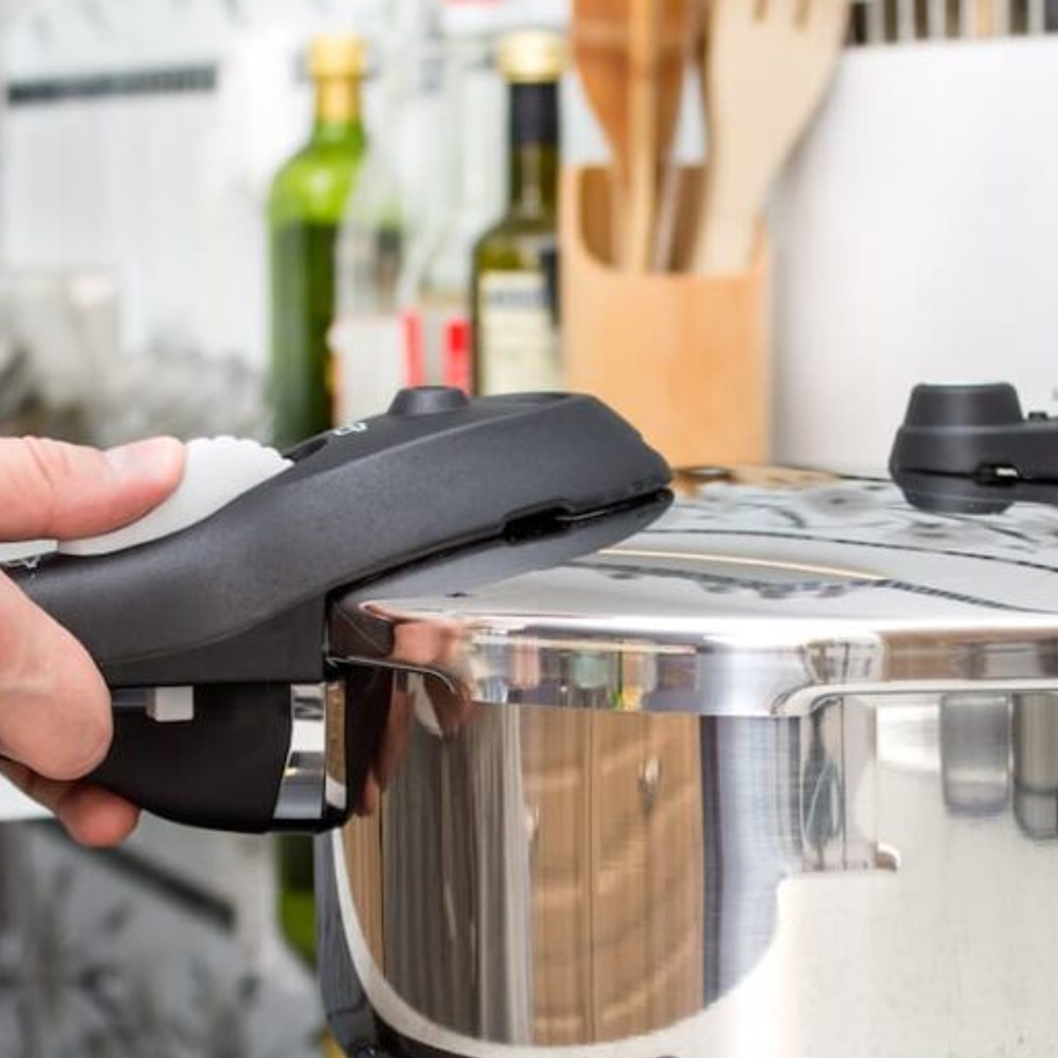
### For the log: distance between the pressure cooker at (792,766) and the pot lid at (883,605)? Use a full sentence.
From the pressure cooker at (792,766) to the pot lid at (883,605) it is 0.04 metres.

### For the log: distance between the point at (1001,254) and the wooden utensil holder at (663,335)? Use a full sentence.
From the point at (1001,254) to the wooden utensil holder at (663,335) it is 0.13 metres.

### For the log: distance between the point at (823,229) and the point at (512,298)? Use a full sentence.
From the point at (823,229) to the point at (512,298) it is 0.12 metres.

### Please identify which of the point at (1001,254) and the pressure cooker at (792,766) is nearest the camera. Use a full sentence.
Of the point at (1001,254) and the pressure cooker at (792,766), the lower depth value goes to the pressure cooker at (792,766).

### Let me know the depth of the pot lid at (883,605). Use a full sentence.
The pot lid at (883,605) is at a depth of 0.83 metres.

### Report the depth value at the wooden utensil holder at (663,335). Use a full sentence.
Seen from the camera, the wooden utensil holder at (663,335) lies at a depth of 1.42 metres.

